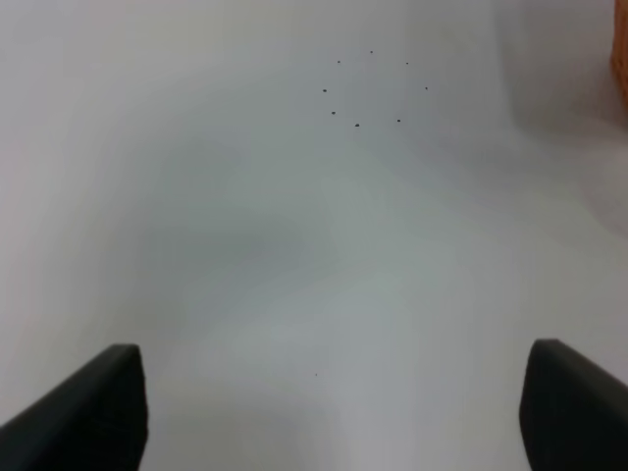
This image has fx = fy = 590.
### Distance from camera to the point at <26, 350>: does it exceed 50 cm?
no

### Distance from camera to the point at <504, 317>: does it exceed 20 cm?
yes

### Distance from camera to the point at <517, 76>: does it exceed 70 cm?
no

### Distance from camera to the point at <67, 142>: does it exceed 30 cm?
yes

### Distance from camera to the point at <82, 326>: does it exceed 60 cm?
no

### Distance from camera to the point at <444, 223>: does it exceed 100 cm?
no

